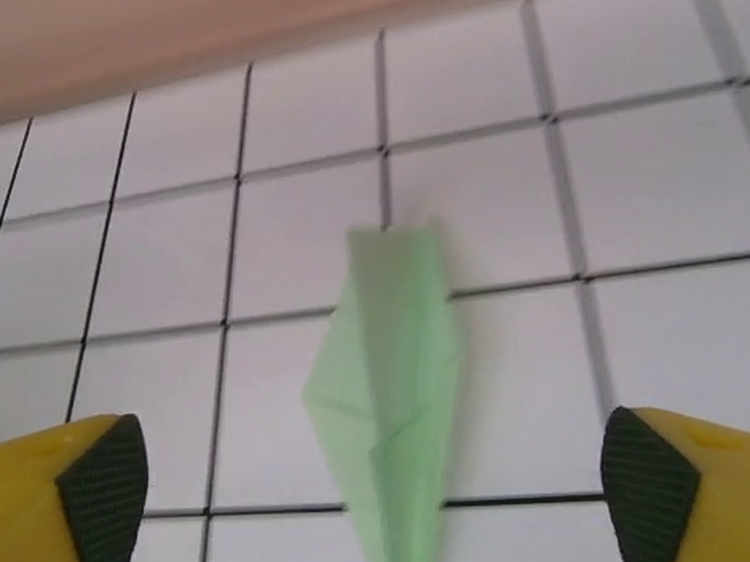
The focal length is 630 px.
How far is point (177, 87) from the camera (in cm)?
47.9
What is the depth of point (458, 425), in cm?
30.1
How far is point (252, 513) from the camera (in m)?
0.311
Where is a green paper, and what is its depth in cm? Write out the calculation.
Pixel: (380, 393)
Opposite edges: (361, 545), (401, 230)
Size in the image = √((401 − 361)² + (545 − 230)²) = 318 px
True size ≈ 16.1 cm
Depth = focal length × true size ÷ size in the image = 630 × 16.1 ÷ 318 = 31.9 cm
